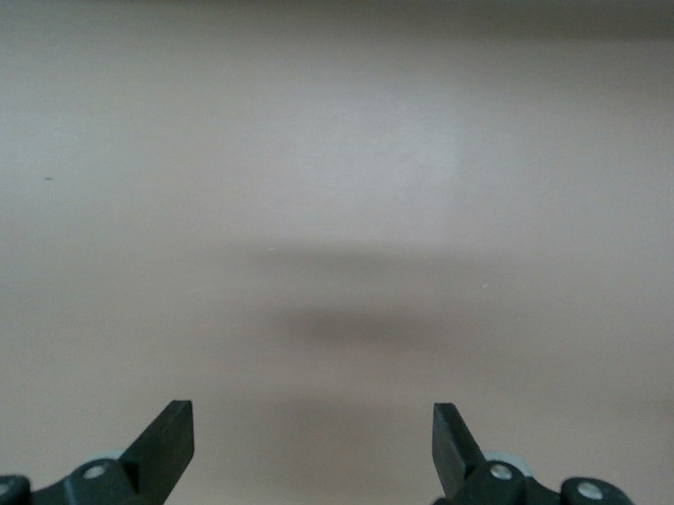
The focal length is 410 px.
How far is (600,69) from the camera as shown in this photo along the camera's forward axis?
0.45 m

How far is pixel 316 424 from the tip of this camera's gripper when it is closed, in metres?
0.42

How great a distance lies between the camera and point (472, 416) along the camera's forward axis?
53.0 cm

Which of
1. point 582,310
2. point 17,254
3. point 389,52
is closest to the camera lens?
point 389,52

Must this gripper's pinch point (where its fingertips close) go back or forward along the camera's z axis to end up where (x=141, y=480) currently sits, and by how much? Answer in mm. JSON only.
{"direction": "back", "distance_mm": 50}

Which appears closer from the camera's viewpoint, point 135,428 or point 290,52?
point 290,52

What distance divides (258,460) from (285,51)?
1.754ft

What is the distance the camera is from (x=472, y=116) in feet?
1.54

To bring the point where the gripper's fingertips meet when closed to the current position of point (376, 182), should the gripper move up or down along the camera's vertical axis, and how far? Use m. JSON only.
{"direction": "up", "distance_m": 0.152}

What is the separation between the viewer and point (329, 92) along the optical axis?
47.9 cm

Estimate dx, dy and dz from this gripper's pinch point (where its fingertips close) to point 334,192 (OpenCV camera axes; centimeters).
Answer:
(0.3, -14.1, 33.3)

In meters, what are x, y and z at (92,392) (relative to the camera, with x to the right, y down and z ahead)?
(-0.349, 0.191, 0.568)

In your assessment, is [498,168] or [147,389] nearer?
[498,168]

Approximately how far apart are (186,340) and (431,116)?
42.1 cm

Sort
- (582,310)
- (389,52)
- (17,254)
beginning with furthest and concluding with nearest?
(17,254) > (582,310) > (389,52)

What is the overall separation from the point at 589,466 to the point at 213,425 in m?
0.50

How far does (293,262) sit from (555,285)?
1.061 ft

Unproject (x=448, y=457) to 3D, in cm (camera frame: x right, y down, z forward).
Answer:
(3.4, 6.3, 12.7)

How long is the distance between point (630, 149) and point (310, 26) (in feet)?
1.29

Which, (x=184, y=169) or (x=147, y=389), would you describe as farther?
(x=147, y=389)

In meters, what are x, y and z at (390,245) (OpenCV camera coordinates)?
(0.061, -0.014, 0.503)

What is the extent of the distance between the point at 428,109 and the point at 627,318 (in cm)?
35.0

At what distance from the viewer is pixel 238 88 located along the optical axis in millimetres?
486

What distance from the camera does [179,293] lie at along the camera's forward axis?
1.753 feet

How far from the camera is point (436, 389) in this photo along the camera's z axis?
1.733 feet

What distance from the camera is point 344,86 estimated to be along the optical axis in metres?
0.48

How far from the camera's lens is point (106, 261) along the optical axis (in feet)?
1.76
